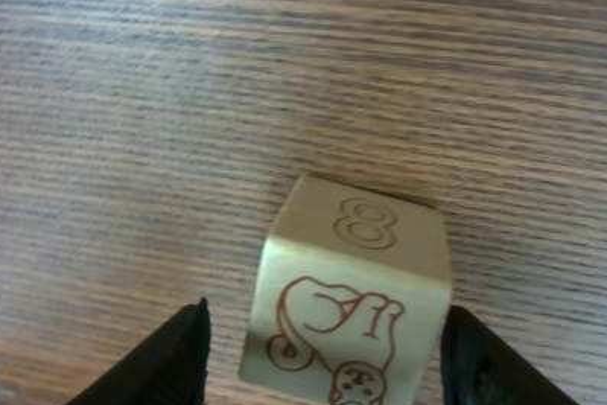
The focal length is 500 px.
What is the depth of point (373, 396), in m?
0.082
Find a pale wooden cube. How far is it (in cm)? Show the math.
Position in the image: (352, 300)
Edges: (259, 275), (441, 324)
Span in pixels = √((441 - 259)² + (324 - 275)²) = 188 px
Real span ≈ 3.0 cm
Distance = focal length × real span / span in pixels = 500 × 3.0 / 188 = 8.0 cm
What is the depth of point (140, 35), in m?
0.102
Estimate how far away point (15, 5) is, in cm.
10.4
